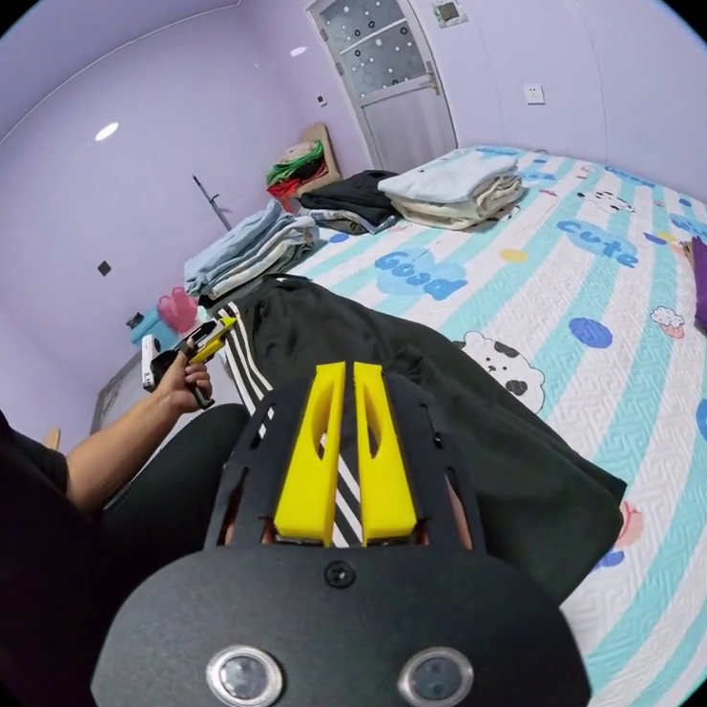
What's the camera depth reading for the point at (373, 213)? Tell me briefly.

Estimated at 68.9 cm.

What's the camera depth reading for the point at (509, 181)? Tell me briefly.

Estimated at 58.0 cm.

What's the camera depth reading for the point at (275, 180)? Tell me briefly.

Estimated at 204.6 cm.

